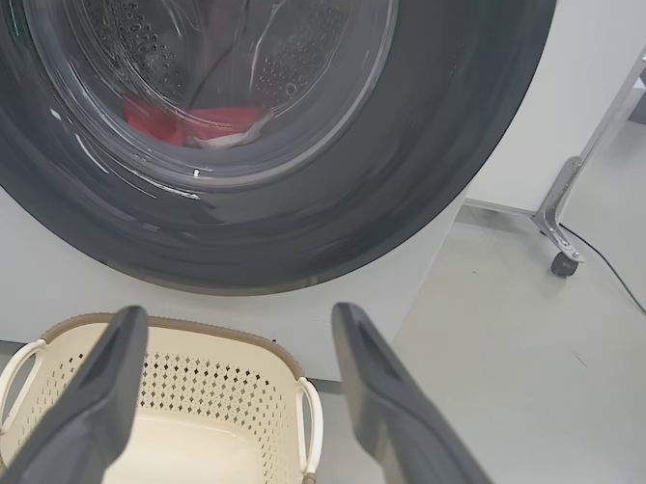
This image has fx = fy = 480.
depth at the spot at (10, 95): 328 millimetres
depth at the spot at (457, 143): 351 millimetres
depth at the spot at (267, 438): 501 millimetres
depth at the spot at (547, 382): 792 millimetres
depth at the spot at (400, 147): 395 millimetres
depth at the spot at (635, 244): 1313 millimetres
